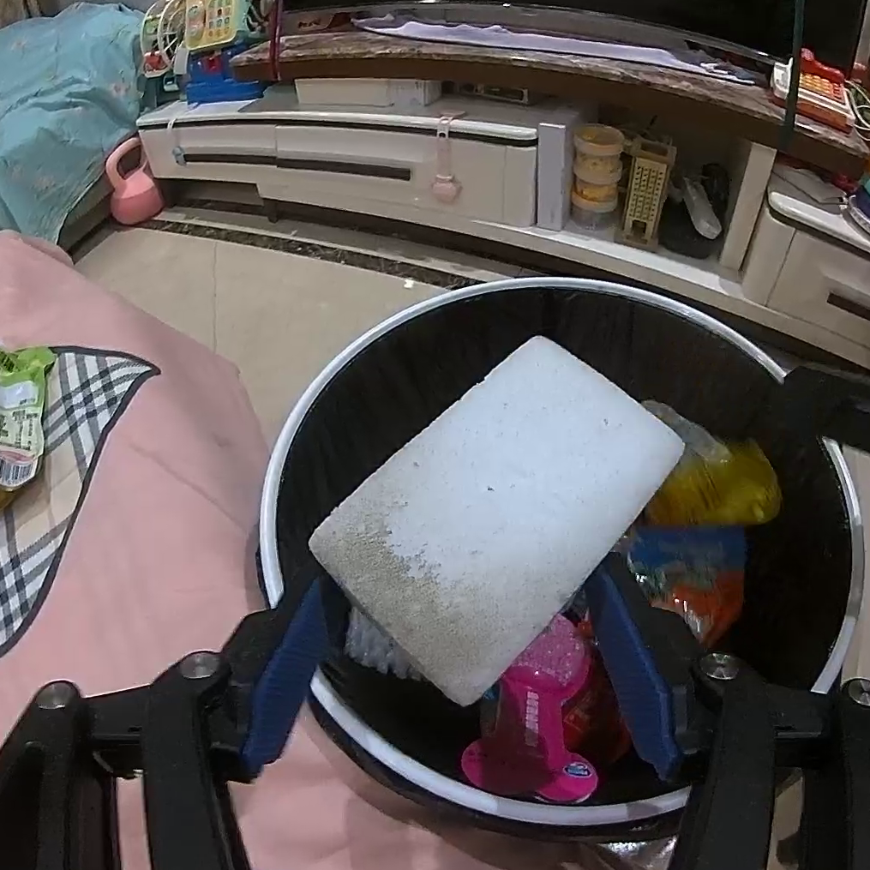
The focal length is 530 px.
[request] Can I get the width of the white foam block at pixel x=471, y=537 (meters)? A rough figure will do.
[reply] About 0.05 m
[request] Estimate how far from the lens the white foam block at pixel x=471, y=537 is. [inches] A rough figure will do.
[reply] About 4 in
